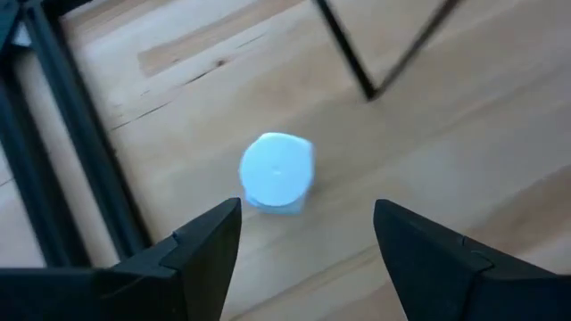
the white-capped bottle @ (277, 171) lateral side - Left.
